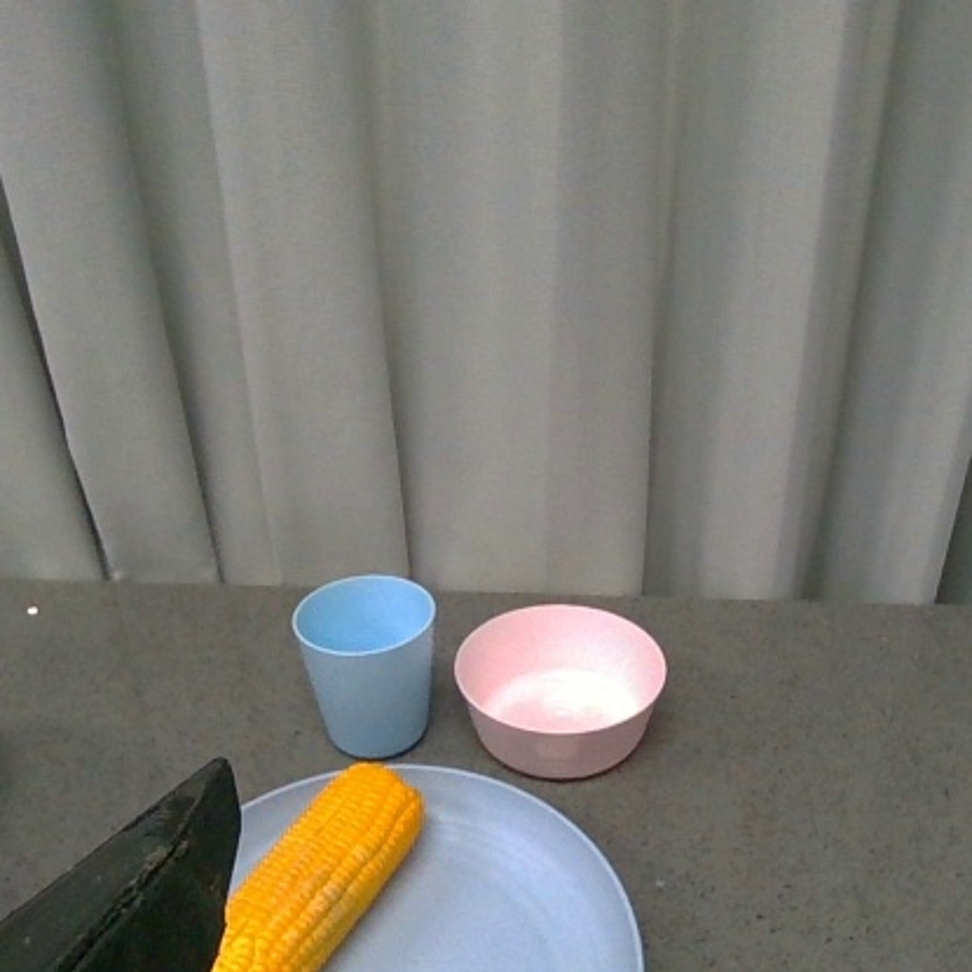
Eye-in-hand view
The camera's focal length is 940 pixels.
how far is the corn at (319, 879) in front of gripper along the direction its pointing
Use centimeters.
19.7

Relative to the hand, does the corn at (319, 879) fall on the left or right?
left

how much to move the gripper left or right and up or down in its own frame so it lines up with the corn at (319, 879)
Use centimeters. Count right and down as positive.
(-9.5, 23.6)

